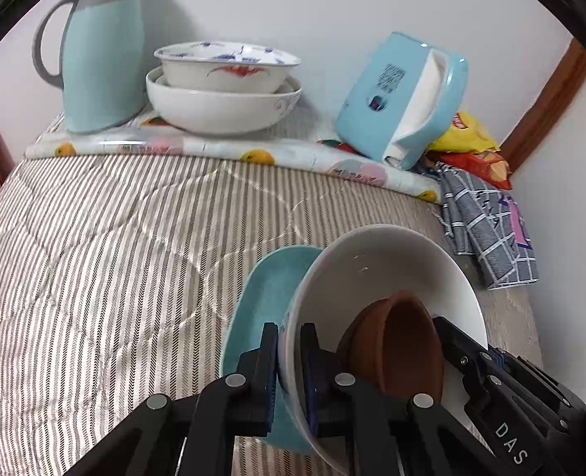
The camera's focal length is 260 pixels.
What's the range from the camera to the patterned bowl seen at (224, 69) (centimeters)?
20.1 centimeters
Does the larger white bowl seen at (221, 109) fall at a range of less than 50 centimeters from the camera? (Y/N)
Y
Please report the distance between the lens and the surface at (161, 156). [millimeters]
254 millimeters
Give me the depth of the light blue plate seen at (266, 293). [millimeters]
178 millimeters
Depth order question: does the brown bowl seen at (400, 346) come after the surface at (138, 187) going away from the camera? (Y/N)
N
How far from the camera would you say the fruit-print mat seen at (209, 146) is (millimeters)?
254 millimeters
